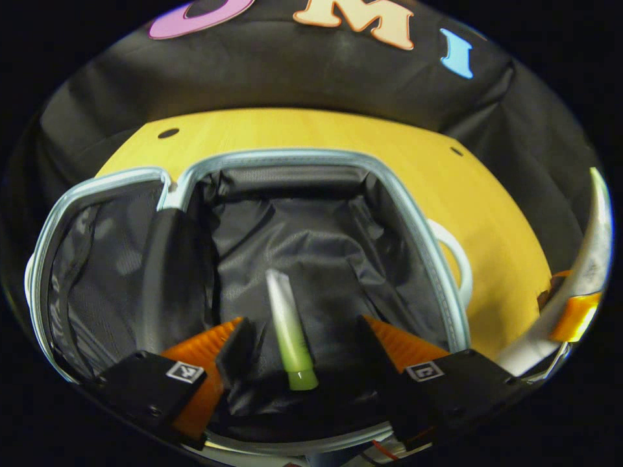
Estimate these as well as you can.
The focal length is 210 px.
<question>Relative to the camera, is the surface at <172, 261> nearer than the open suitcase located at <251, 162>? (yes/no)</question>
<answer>Yes</answer>
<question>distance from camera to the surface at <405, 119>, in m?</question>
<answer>Approximately 0.535 meters</answer>
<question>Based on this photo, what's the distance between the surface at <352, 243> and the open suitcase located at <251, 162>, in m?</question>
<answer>Approximately 0.145 meters</answer>
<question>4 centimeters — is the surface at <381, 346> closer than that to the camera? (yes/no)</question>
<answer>No</answer>
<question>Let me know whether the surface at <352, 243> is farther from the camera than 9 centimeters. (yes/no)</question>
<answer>Yes</answer>
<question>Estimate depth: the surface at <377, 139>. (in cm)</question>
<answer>Approximately 43.9 centimeters</answer>
